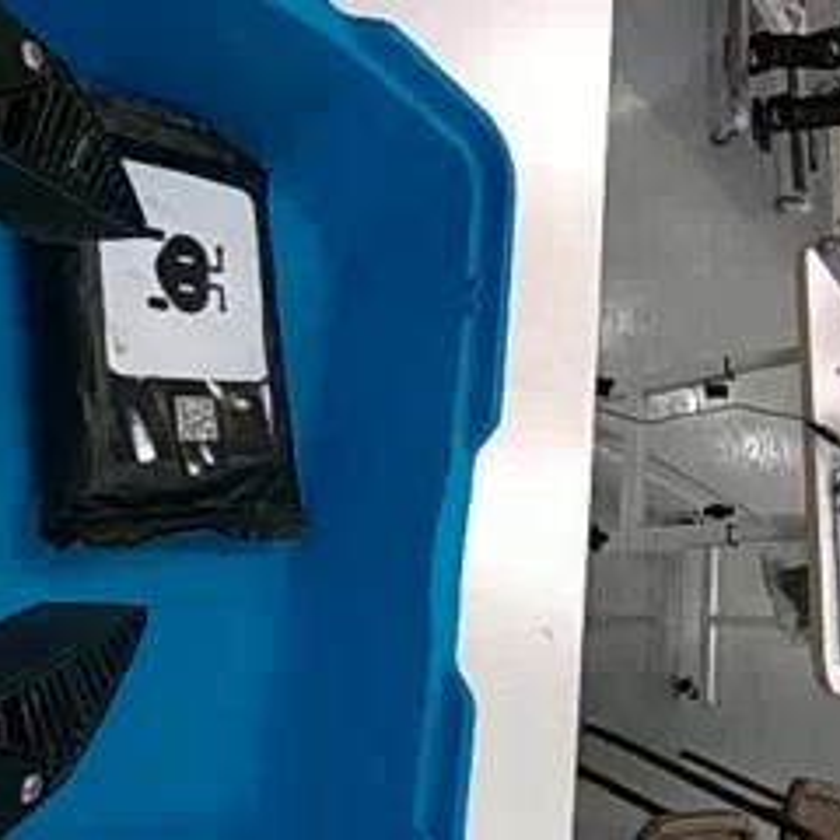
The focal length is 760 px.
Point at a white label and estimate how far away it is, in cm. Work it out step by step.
Pixel: (183, 306)
Opposite edges: (182, 176), (182, 376)
Apparent size = 376 − 176 = 200 px
Real size ≈ 6.5 cm
Depth = focal length × real size ÷ apparent size = 760 × 6.5 ÷ 200 = 24.7 cm
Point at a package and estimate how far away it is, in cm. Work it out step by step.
Pixel: (169, 453)
Opposite edges: (154, 111), (173, 534)
Apparent size = √((173 − 154)² + (534 − 111)²) = 423 px
Real size ≈ 13.6 cm
Depth = focal length × real size ÷ apparent size = 760 × 13.6 ÷ 423 = 24.4 cm
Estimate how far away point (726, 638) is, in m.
2.320
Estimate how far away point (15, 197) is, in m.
0.146
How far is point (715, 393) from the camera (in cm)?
119.5
